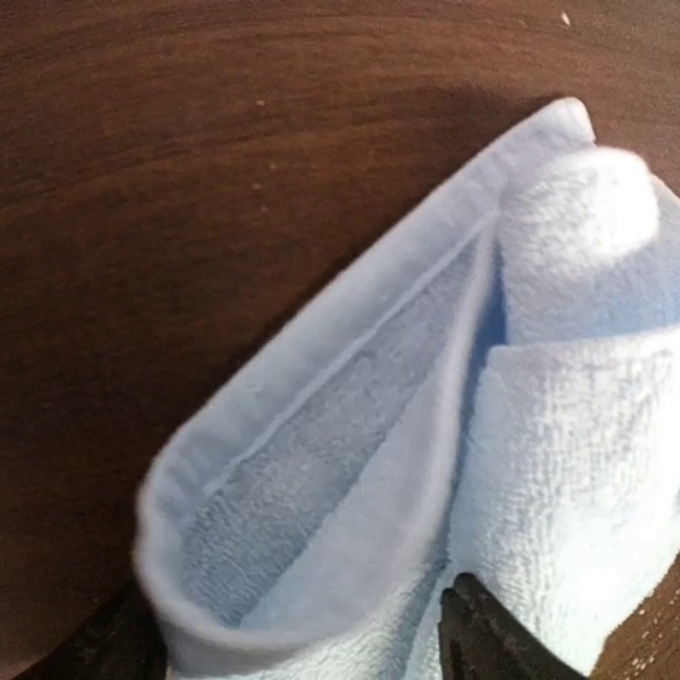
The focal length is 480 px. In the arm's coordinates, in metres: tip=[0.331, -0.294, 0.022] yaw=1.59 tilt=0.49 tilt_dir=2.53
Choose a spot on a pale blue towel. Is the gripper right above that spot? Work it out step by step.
Pale blue towel: pixel (546, 386)
Where the gripper would land: (303, 601)
Error right in the picture ≈ 0.034 m
Error up in the picture ≈ 0.048 m
Picture right, in the arm's axes = (cos(yaw), sin(yaw)) = (cos(1.59), sin(1.59)) = (-0.019, 1.000)
Picture up, in the arm's axes = (-sin(yaw), cos(yaw)) = (-1.000, -0.019)
Move = error right × picture right + error up × picture up = 0.034 × (-0.019, 1.000) + 0.048 × (-1.000, -0.019) = (-0.049, 0.033) m
Goal = tip + move = (0.331, -0.294) + (-0.049, 0.033) = (0.282, -0.261) m
Distance to move = √((-0.049)² + 0.033²) = 0.059 m
Lined up (within 0.02 m)? 0.059 ≥ 0.02, so no
